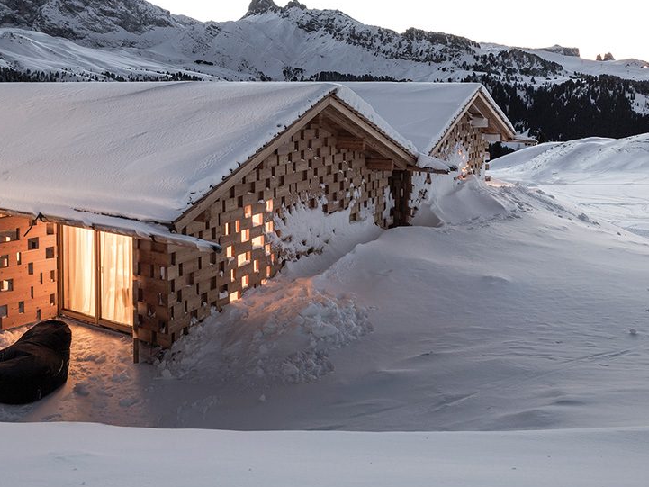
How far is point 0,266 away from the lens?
10.1 meters

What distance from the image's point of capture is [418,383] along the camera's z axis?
8.54 m

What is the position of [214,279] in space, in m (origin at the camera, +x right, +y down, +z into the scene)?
(-1.54, 0.49, 9.78)

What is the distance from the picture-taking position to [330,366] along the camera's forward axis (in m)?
9.04

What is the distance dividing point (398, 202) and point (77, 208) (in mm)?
7267

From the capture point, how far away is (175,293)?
9204 mm

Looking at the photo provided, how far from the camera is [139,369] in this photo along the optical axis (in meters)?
9.22

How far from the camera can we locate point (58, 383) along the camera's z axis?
29.0 feet

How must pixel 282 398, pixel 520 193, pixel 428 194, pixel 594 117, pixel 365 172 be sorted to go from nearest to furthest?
pixel 282 398 < pixel 365 172 < pixel 428 194 < pixel 520 193 < pixel 594 117

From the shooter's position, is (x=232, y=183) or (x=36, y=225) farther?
(x=36, y=225)

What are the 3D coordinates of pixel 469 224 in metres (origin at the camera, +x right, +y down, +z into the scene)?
(3.11, -0.44, 15.43)

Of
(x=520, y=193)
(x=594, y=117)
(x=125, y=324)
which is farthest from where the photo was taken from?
(x=594, y=117)

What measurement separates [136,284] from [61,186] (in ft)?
5.38

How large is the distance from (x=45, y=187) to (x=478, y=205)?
428 inches

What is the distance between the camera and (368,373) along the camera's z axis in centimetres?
886

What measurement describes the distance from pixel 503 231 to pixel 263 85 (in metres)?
6.24

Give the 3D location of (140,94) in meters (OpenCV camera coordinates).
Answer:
(-3.44, -2.80, 12.75)

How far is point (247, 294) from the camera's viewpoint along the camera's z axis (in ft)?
34.0

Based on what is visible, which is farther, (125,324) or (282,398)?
(125,324)

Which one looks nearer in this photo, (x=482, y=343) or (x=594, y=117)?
(x=482, y=343)

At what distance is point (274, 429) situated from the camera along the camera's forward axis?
7.83 m

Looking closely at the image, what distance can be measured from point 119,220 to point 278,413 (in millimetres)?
2944

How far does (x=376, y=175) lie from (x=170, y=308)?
18.8ft
